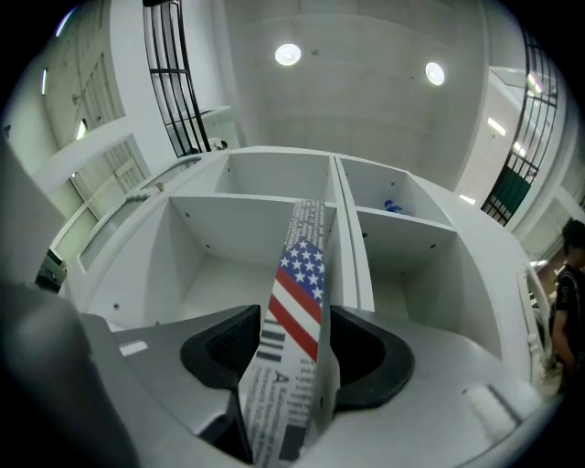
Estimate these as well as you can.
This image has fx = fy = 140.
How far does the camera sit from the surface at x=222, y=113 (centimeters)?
223.3 cm
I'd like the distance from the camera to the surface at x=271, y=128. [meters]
2.836 m
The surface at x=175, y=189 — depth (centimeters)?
28.1 cm
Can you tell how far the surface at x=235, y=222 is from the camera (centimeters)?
29.9 cm
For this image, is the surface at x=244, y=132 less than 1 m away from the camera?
No
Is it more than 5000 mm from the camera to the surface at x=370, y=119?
No
